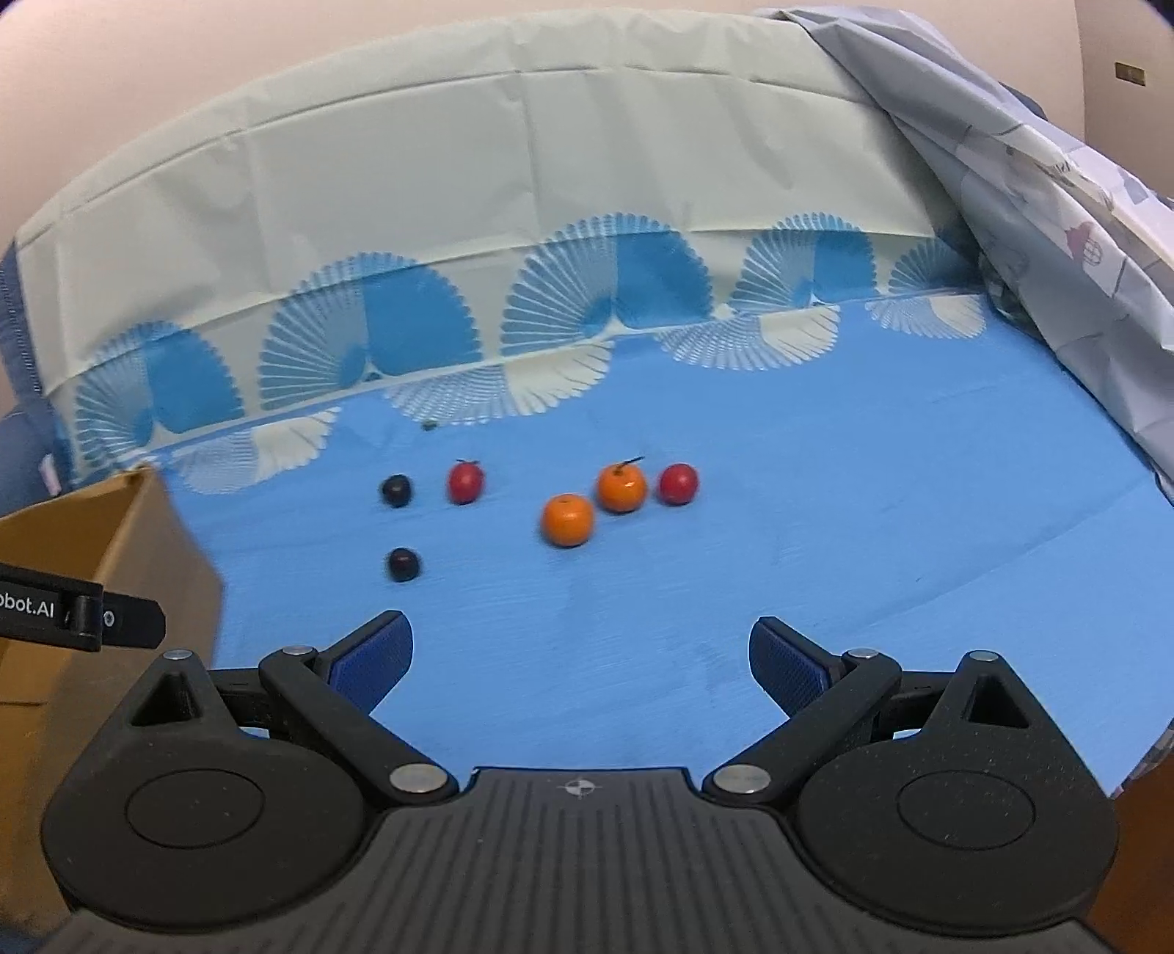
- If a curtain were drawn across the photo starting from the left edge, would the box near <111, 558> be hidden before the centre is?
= yes
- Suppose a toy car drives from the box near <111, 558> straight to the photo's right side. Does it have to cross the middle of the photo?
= yes
